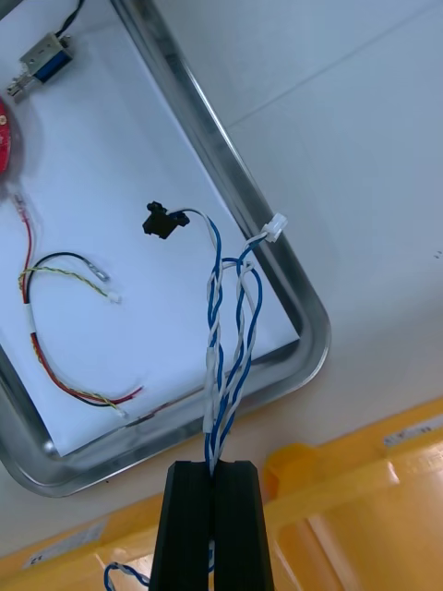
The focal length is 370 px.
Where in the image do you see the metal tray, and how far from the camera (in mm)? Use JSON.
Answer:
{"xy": [313, 309], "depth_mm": 222}

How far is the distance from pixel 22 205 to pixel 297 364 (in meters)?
0.23

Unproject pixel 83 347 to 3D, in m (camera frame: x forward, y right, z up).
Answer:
(0.277, -0.099, -0.040)

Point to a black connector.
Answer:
[160,223]

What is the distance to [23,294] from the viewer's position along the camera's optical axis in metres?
0.28

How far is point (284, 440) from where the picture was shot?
0.27 metres

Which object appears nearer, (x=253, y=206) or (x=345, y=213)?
(x=253, y=206)

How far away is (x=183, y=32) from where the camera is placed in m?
0.24

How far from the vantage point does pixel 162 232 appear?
0.825ft

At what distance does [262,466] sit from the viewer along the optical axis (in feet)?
0.90

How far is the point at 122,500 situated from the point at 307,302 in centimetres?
22.5

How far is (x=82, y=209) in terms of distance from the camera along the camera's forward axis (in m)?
0.26

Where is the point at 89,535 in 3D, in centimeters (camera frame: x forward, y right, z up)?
(26.4, -9.1, -17.6)

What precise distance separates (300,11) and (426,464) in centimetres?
27.7

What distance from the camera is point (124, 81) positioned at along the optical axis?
0.25 meters

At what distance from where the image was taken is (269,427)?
270mm

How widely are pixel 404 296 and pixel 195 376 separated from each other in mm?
155

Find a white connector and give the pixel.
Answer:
(275, 223)

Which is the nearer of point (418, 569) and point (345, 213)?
point (345, 213)
